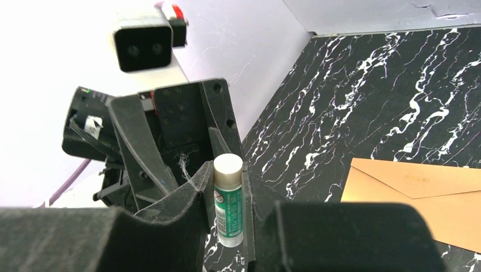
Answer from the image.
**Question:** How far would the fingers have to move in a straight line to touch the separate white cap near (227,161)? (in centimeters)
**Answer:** 0.6 cm.

